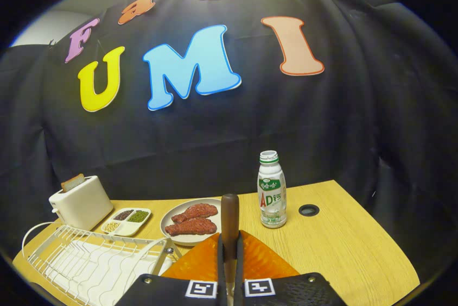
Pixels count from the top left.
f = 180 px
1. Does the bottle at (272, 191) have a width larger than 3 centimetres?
yep
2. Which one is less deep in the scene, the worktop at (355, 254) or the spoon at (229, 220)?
spoon
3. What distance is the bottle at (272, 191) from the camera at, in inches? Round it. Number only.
14
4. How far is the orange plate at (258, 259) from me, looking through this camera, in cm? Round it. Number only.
10
